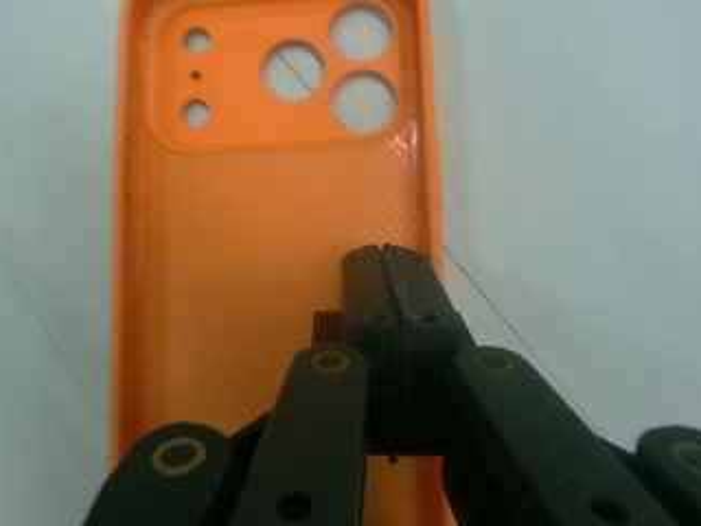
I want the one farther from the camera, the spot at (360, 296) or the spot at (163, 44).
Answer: spot at (163, 44)
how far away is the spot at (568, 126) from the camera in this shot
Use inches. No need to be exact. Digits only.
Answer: 5
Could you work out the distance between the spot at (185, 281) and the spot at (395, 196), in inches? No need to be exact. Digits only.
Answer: 2
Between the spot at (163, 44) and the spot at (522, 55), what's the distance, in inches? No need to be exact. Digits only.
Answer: 4
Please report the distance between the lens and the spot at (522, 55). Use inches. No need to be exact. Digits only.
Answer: 5
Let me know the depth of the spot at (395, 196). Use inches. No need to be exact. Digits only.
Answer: 5
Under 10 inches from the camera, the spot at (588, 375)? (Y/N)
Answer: Y
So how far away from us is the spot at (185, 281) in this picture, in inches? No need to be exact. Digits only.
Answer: 5
